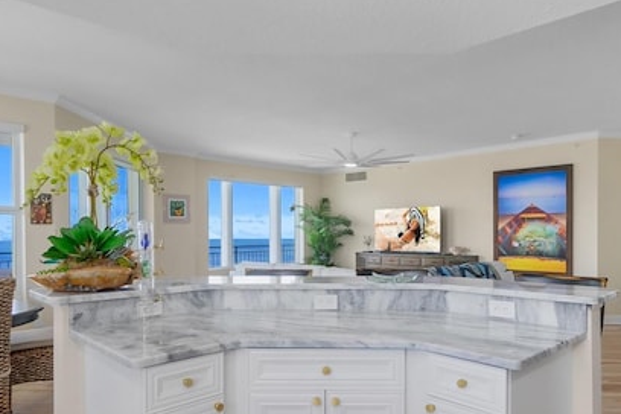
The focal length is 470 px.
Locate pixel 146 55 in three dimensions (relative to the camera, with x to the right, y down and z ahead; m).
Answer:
(-1.22, -1.13, 3.67)

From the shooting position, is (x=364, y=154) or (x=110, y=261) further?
(x=364, y=154)

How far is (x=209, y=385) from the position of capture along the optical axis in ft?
5.49

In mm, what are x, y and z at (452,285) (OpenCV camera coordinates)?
(715, 395, 2316)

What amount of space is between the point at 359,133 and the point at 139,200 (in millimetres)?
3452

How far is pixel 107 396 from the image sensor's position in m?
1.73

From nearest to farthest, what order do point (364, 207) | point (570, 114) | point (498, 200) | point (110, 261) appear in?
1. point (110, 261)
2. point (570, 114)
3. point (498, 200)
4. point (364, 207)

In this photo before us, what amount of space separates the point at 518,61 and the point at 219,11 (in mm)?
2581

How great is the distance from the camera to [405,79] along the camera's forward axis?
4186 millimetres

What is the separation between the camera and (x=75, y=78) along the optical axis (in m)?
4.20

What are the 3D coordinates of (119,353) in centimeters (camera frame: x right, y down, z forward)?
(-65, 50, 158)

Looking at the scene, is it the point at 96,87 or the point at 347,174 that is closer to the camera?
the point at 96,87

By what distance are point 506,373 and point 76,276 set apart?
5.72ft

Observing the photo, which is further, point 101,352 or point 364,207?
point 364,207

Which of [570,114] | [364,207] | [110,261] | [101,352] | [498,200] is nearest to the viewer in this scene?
[101,352]

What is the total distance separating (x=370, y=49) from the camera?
2.49 m

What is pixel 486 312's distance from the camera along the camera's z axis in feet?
7.10

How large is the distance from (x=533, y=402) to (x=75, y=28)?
3.35 m

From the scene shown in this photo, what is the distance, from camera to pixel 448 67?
385cm

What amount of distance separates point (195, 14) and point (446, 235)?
6425mm

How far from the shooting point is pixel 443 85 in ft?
14.2

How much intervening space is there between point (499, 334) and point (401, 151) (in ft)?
19.4

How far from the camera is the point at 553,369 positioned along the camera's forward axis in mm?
1719
